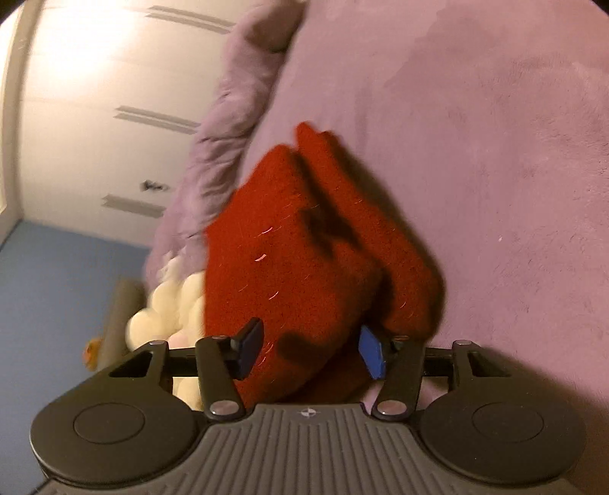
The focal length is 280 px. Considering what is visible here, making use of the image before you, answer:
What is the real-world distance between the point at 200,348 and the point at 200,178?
87.1 cm

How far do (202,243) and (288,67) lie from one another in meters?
0.65

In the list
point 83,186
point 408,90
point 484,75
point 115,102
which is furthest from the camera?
point 83,186

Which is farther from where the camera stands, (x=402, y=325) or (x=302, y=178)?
(x=302, y=178)

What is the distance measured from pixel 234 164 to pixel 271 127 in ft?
0.96

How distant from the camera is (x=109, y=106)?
1.50 meters

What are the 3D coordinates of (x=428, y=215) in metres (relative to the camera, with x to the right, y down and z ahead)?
(0.069, -0.025, 0.153)

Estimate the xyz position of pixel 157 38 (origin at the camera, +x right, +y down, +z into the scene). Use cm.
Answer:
(-103.1, -149.3, 128.2)

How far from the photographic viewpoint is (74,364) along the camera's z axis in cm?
132.2

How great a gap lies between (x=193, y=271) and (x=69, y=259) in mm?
1861

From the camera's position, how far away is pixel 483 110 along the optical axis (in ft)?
0.39

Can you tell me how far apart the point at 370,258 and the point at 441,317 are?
49mm

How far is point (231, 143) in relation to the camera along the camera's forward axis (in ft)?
2.57

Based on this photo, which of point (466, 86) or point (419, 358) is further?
point (466, 86)

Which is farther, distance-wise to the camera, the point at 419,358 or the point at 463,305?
the point at 463,305

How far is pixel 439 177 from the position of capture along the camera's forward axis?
0.15 meters

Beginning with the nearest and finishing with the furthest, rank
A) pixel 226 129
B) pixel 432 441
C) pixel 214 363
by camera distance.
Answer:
pixel 432 441
pixel 214 363
pixel 226 129

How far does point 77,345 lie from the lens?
140.7cm

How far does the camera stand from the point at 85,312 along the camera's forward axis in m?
1.62

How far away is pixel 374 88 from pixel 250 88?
0.58 metres

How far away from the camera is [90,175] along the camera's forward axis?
5.891 feet

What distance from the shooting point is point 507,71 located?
0.330ft

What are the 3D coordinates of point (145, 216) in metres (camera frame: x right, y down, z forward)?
(-1.454, -0.381, 2.219)
